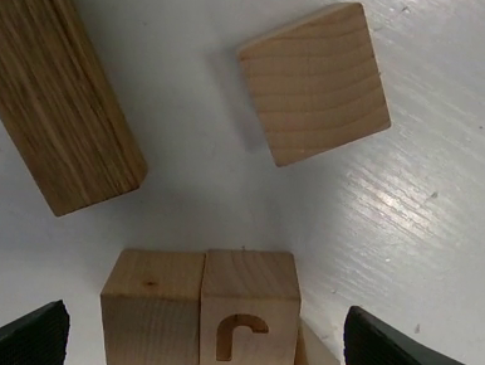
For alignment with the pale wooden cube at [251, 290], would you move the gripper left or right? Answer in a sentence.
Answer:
The lateral correction needed for the pale wooden cube at [251, 290] is to the right.
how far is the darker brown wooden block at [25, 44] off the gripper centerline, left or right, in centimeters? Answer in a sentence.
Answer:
With respect to the gripper tips, the lateral displacement of the darker brown wooden block at [25, 44] is 4.6 cm left.
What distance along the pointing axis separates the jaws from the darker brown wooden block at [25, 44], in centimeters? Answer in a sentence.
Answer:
Only counting the approach direction, the darker brown wooden block at [25, 44] is forward of the fingertip plane by 4.1 cm.
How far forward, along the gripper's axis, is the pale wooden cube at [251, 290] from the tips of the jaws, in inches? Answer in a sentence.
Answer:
Counting only the direction the gripper points, the pale wooden cube at [251, 290] is ahead of the jaw tips by 0.2 in.
